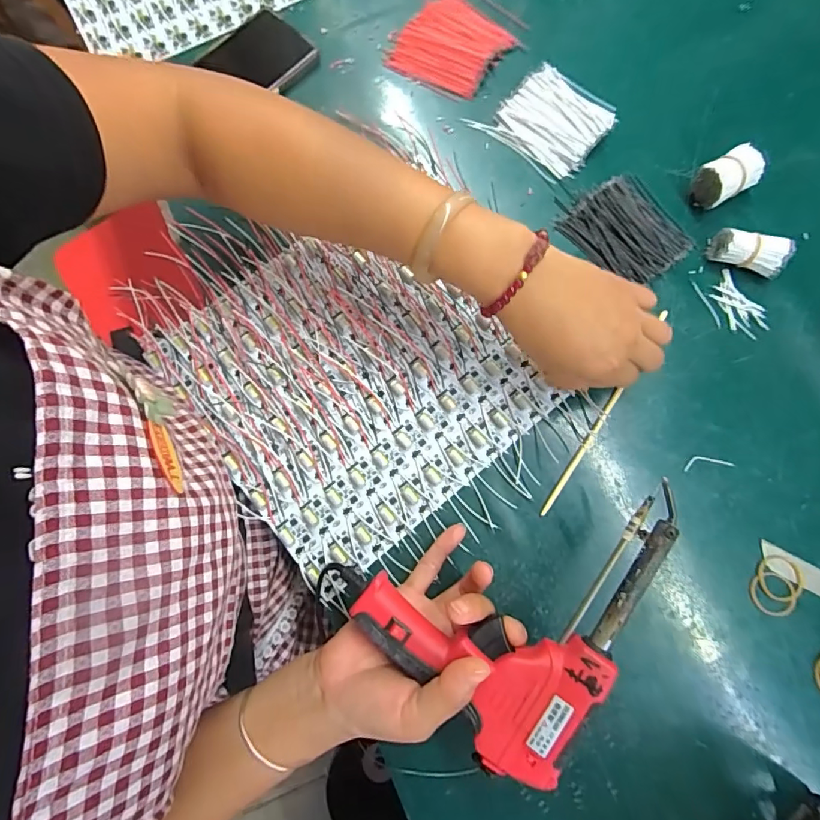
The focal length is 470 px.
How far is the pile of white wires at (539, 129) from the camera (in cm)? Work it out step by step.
Edge pixels: (463, 120), (617, 120)
Physical size ≈ 13.5 cm
Size in pixels = 617 - 463 = 154 px
Distance = focal length · physical size / size in pixels = 470 · 13.5 / 154 = 41.2 cm
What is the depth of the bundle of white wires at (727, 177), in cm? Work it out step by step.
Edge pixels: (688, 199), (764, 156)
Physical size ≈ 7.1 cm
Size in pixels = √((764 - 688)² + (199 - 156)²) = 87 px
Distance = focal length · physical size / size in pixels = 470 · 7.1 / 87 = 38.4 cm
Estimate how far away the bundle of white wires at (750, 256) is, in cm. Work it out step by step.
Edge pixels: (710, 238), (788, 262)
Physical size ≈ 6.5 cm
Size in pixels = √((788 - 710)² + (262 - 238)²) = 82 px
Distance = focal length · physical size / size in pixels = 470 · 6.5 / 82 = 37.3 cm
